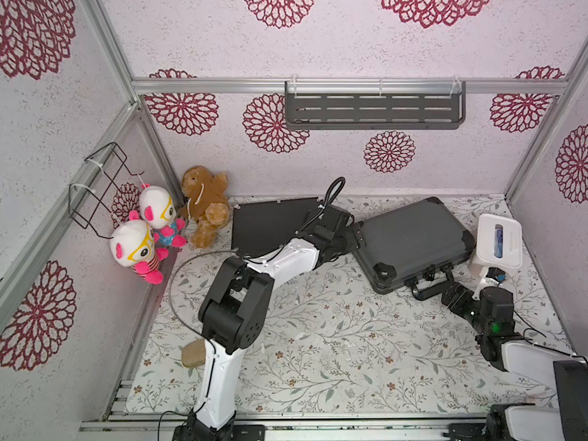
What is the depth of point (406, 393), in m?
0.828
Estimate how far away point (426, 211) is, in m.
1.075
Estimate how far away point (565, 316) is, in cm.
100.3
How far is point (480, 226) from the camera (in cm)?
104.5
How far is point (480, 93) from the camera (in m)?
0.988
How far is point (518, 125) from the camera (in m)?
1.069
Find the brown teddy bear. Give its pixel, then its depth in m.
(207, 207), 1.002 m
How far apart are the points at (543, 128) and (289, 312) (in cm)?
93.1
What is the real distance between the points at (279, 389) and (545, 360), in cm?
57.5
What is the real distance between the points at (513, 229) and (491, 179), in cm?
26.8
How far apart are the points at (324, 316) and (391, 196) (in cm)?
52.6
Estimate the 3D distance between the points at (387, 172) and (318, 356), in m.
0.666
